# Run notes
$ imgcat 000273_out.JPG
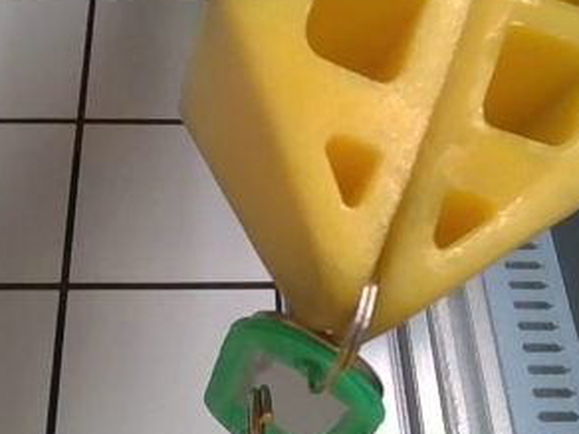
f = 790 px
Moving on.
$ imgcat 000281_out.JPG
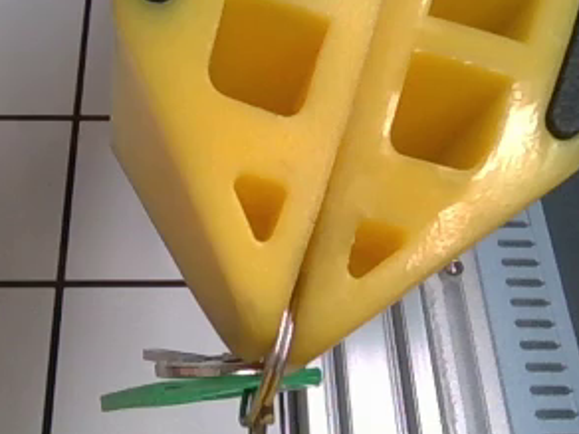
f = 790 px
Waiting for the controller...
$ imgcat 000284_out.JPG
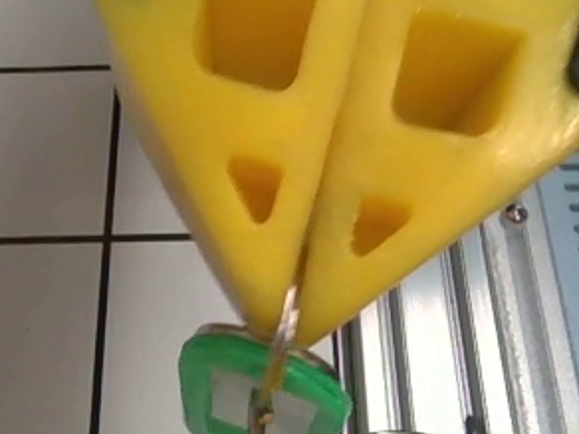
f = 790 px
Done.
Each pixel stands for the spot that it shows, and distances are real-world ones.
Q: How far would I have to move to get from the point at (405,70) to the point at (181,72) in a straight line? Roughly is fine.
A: 0.02 metres
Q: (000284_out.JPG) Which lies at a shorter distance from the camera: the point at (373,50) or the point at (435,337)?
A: the point at (373,50)
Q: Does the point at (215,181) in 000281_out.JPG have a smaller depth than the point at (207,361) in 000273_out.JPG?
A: yep
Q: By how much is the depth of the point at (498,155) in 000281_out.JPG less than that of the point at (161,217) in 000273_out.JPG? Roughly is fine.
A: 0.30 metres
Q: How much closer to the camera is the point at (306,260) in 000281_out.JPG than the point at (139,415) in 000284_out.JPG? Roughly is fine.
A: 0.23 metres
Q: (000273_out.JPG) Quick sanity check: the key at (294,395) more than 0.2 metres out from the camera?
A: nope
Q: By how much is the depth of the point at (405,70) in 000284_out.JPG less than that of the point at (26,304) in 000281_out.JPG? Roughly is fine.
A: 0.27 metres
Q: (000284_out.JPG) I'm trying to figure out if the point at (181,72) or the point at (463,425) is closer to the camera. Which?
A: the point at (181,72)
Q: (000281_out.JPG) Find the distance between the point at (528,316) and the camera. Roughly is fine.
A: 0.37 metres
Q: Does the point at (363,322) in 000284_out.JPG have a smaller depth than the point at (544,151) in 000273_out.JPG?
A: nope
